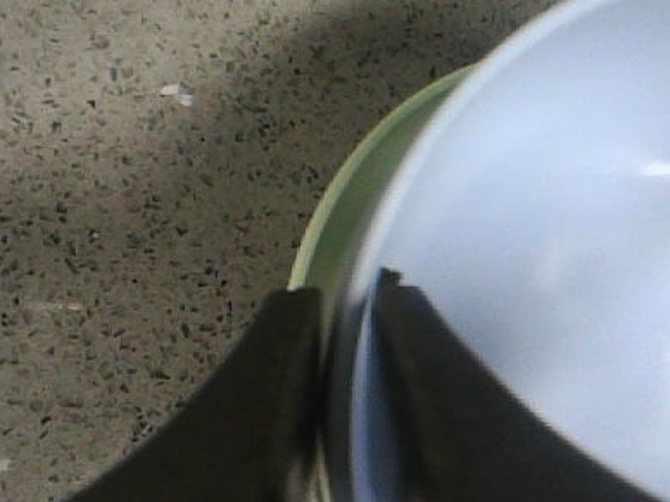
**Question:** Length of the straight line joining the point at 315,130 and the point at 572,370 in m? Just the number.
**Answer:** 0.096

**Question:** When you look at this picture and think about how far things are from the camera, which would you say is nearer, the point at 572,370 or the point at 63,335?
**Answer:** point at 572,370

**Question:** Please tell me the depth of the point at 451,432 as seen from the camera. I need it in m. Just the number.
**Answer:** 0.083

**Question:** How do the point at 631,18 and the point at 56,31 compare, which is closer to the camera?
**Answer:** point at 631,18

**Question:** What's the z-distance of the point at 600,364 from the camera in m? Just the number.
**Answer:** 0.169

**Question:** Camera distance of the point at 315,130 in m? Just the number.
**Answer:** 0.227

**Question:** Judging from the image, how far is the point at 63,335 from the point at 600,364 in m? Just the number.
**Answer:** 0.125

